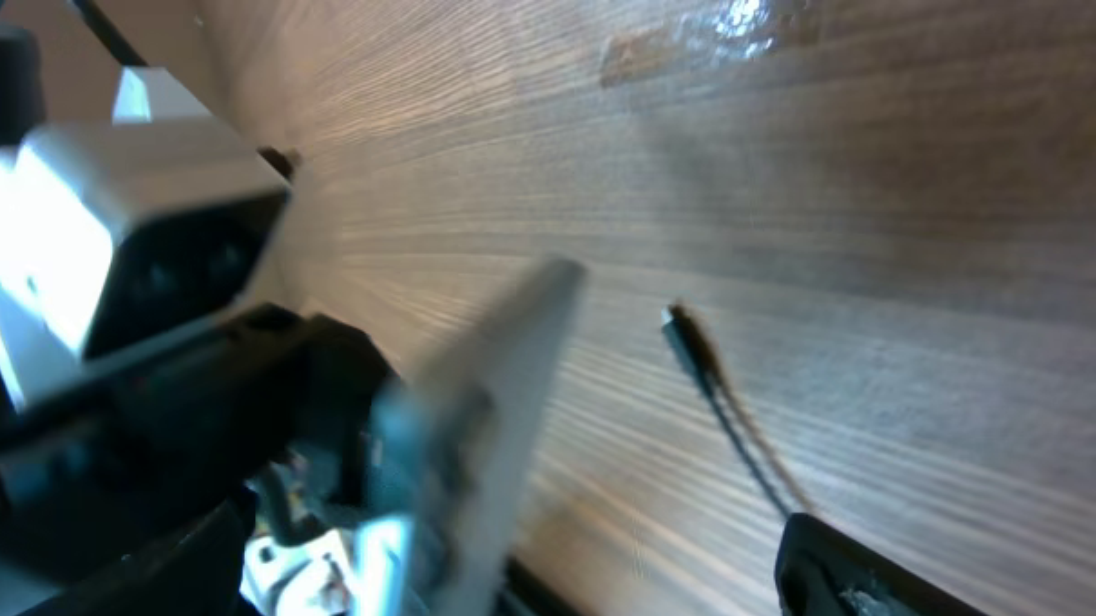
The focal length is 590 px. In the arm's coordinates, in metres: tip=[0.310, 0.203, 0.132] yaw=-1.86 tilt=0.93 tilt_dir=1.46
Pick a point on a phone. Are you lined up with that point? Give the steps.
Phone: pixel (482, 426)
Going straight down, the gripper lands at: (509, 540)
Offset right in the image ≈ -0.014 m
Offset up in the image ≈ 0.012 m
Image right, in the arm's axes = (cos(yaw), sin(yaw)) = (cos(-1.86), sin(-1.86)) = (-0.285, -0.958)
Image up, in the arm's axes = (-sin(yaw), cos(yaw)) = (0.958, -0.285)
Move = offset right × image right + offset up × image up = -0.014 × (-0.285, -0.958) + 0.012 × (0.958, -0.285) = (0.015, 0.010) m
Goal = tip + move = (0.310, 0.203) + (0.015, 0.010) = (0.325, 0.213) m
Distance to move = √(0.015² + 0.010²) = 0.018 m
Lined up (within 0.02 m)? 0.018 < 0.02, so yes
